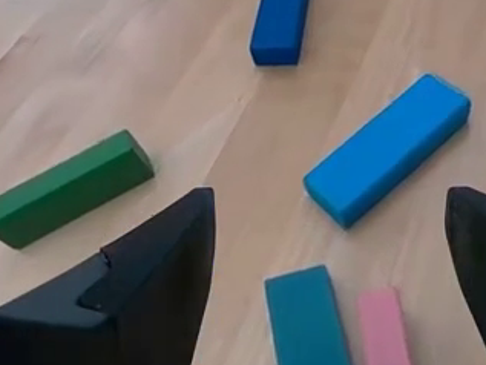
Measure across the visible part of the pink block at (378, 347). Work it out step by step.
Real span: about 1.4 cm
Edge pixels: (362, 350), (406, 342)
Span in pixels = sqrt((406 - 362)^2 + (350 - 342)^2) = 45 px
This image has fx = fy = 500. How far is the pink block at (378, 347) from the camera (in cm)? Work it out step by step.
Distance from the camera = focal length * real span / span in pixels = 500 * 1.4 / 45 = 15.6 cm
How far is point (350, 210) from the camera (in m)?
0.20
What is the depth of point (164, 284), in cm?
7.4
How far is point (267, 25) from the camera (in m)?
0.27
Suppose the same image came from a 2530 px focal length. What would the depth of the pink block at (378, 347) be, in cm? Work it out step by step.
Distance from the camera = focal length * real span / span in pixels = 2530 * 1.4 / 45 = 78.7 cm
